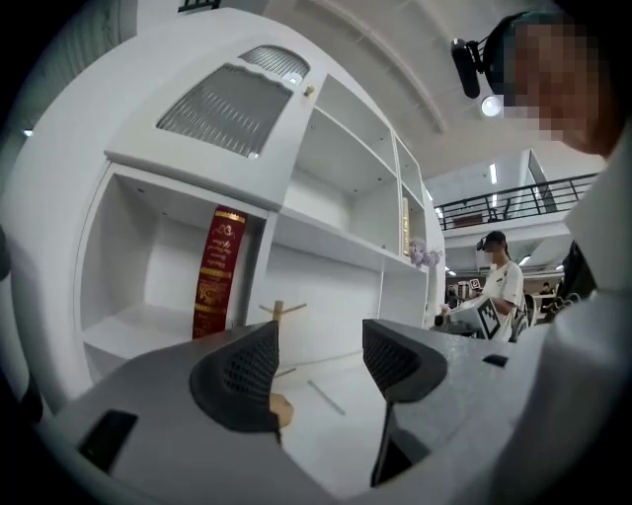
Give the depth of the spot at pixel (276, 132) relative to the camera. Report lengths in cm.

The estimated depth of the spot at pixel (276, 132) from the camera is 21.4 centimetres.

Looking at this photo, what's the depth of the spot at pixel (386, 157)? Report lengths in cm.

Measured from the camera, the spot at pixel (386, 157) is 55.4 centimetres away.

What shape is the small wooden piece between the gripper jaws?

Like a cross

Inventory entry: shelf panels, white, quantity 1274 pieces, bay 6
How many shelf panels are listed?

1274 pieces

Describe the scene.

A gripper with two black jaws faces a white shelving unit holding a dark red item with gold lettering. A person with a blurred face leans in at the upper right, and another person in a white shirt and headset stands farther back. Behind them is a large indoor space with an upper level and a dark railing.

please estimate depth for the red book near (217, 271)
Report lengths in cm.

The distance from the camera to the red book near (217, 271) is 17.0 centimetres.

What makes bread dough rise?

Yeast

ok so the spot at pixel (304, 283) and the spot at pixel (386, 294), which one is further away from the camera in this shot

Between the spot at pixel (304, 283) and the spot at pixel (386, 294), the object deeper in the scene is the spot at pixel (386, 294).

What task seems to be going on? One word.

Tidying

